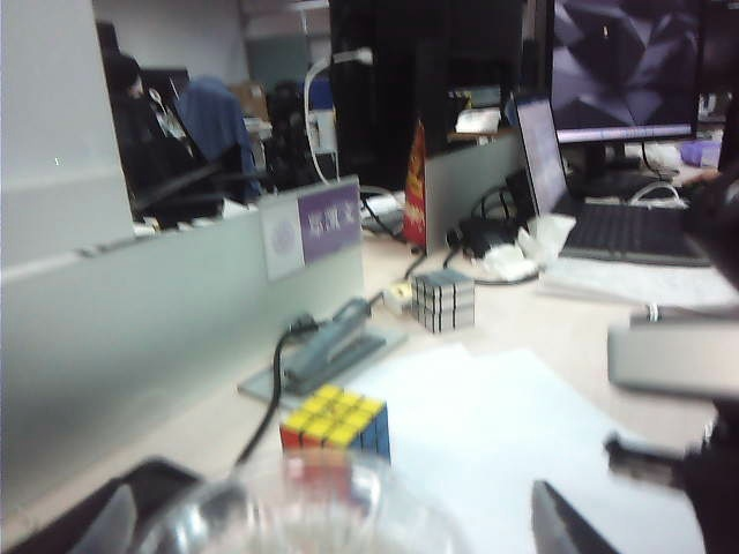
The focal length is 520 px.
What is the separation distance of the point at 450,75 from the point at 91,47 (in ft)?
2.524

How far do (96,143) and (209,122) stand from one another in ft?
8.406

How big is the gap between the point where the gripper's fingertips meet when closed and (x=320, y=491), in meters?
0.275

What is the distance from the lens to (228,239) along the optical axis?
51.1 cm

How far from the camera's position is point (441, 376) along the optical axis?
0.526m

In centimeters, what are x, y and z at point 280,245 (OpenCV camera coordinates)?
(-10.8, -3.6, 57.1)

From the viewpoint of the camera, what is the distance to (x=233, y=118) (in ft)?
9.566

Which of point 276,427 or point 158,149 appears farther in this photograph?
point 158,149

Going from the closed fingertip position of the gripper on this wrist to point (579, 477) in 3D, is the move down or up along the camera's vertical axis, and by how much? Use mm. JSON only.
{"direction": "down", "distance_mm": 107}

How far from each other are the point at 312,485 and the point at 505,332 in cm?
33.3

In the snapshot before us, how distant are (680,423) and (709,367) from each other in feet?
1.037

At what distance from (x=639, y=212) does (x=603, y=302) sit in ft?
1.396

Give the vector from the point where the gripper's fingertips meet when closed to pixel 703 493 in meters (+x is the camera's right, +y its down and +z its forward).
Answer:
(0.135, 0.046, 0.109)

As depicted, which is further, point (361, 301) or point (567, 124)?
point (567, 124)

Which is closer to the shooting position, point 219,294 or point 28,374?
point 28,374

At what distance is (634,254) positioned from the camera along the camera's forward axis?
0.797 metres

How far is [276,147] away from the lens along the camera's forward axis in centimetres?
346.1

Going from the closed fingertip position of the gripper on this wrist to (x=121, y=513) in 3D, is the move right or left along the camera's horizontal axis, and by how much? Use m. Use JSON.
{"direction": "left", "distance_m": 0.034}

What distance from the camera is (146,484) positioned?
0.394 meters

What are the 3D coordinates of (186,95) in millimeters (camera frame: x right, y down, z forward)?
(-1044, -992, 2850)

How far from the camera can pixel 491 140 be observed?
1.070 metres

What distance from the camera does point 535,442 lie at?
0.423 m

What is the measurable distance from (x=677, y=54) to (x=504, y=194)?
2.144 ft

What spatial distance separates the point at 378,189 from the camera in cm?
103.0

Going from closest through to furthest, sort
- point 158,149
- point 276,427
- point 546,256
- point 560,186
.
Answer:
point 276,427 < point 546,256 < point 560,186 < point 158,149

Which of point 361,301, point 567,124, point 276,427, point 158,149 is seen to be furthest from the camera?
point 158,149

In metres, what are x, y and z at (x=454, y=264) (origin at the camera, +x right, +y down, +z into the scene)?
(0.123, -0.022, 0.855)
